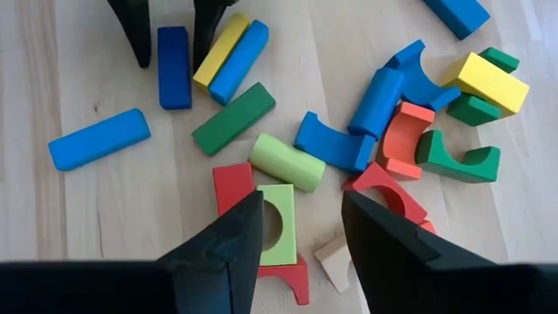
- end effector centering move for the green block at x=241, y=113: 1.7 inches left / 0.2 inches up
- fingertip-to-pale green cylinder at x=285, y=162 distance: 4.6 inches
- estimated depth of the blue block at x=115, y=133: 9.1 inches
- the blue block at x=115, y=133 left/right from fingers: 5.7 inches left
